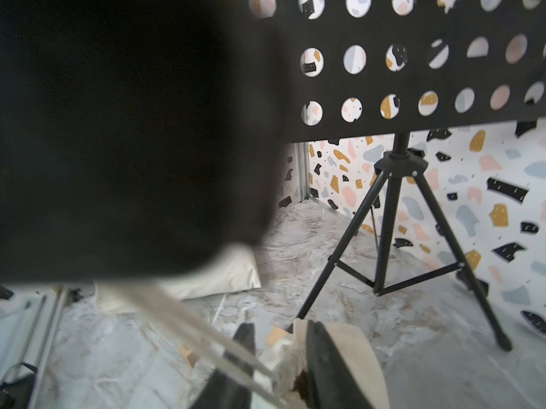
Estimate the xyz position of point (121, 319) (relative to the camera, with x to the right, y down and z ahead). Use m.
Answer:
(-0.317, 0.226, 0.498)

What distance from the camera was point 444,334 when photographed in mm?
376

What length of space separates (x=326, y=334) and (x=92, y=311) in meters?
0.63

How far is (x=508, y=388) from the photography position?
0.31m

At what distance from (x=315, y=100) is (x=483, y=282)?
478 mm

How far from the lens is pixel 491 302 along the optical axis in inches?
16.58

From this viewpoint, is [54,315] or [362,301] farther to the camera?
[54,315]

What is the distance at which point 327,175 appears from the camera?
706 mm

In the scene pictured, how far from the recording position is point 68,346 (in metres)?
0.46

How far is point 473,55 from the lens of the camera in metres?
0.23

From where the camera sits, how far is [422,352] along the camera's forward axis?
14.15 inches

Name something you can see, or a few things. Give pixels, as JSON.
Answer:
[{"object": "tripod", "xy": [399, 212]}]

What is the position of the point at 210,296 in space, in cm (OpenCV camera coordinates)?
(-13.8, 18.9, 51.5)

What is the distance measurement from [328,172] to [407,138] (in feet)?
1.35

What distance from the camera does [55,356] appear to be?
0.45 metres

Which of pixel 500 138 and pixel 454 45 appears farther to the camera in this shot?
pixel 500 138

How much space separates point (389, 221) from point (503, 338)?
9.32 inches
